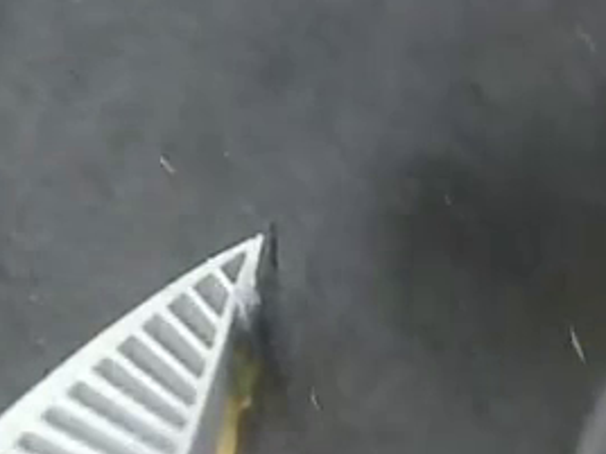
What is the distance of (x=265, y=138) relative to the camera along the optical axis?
14.6 cm

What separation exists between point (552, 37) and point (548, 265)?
3.2 cm

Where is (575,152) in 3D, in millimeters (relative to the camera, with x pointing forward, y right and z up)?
(137, 37, 10)

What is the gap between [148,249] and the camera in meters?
0.155

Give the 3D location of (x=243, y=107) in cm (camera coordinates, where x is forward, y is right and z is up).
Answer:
(14.6, -0.9, 1.7)

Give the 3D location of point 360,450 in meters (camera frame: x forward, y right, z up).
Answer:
(0.156, 0.009, -0.033)

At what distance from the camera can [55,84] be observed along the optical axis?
152mm

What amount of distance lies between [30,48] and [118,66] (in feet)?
0.044

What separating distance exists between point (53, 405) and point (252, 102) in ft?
0.184

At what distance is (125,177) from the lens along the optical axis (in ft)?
0.502

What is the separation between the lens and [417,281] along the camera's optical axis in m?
0.147

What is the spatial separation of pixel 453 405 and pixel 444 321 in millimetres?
13

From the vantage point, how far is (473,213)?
0.467 feet

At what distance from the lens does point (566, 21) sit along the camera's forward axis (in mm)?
132

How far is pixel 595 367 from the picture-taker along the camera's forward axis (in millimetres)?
144

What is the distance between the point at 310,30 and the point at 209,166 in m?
0.025

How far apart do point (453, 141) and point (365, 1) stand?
0.075 feet

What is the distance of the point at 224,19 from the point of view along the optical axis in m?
0.143
